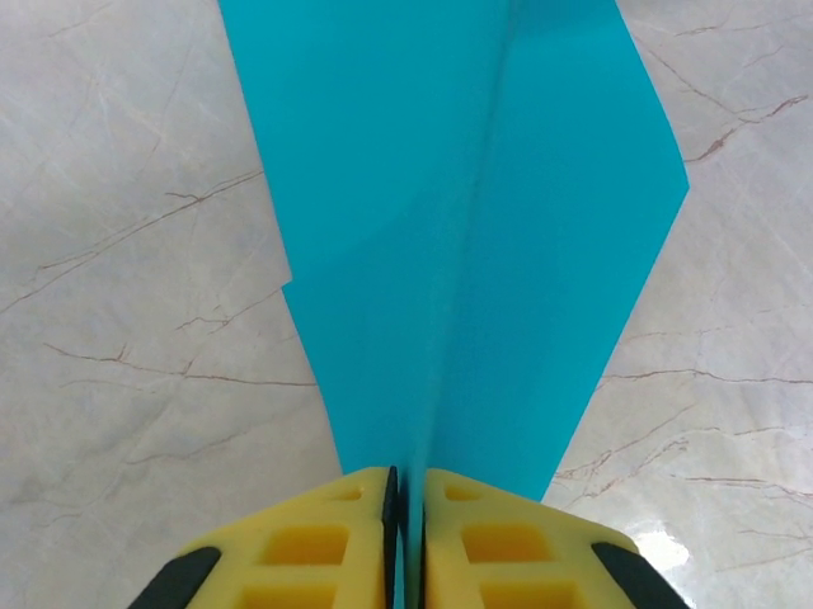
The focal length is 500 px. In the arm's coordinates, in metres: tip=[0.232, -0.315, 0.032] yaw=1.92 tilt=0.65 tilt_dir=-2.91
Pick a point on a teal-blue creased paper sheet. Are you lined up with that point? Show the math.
Teal-blue creased paper sheet: at (475, 174)
Spot straight below the gripper: (396, 482)
Offset right in the image ≈ 0.018 m
Offset up in the image ≈ 0.069 m
Image right, in the arm's axes = (cos(yaw), sin(yaw)) = (cos(1.92), sin(1.92)) = (-0.342, 0.940)
Image up, in the arm's axes = (-sin(yaw), cos(yaw)) = (-0.940, -0.342)
Move = offset right × image right + offset up × image up = 0.018 × (-0.342, 0.940) + 0.069 × (-0.940, -0.342) = (-0.071, -0.007) m
Goal = tip + move = (0.232, -0.315) + (-0.071, -0.007) = (0.161, -0.322) m
Distance to move = √((-0.071)² + (-0.007)²) = 0.071 m
Lined up (within 0.02 m)? 0.071 ≥ 0.02, so no
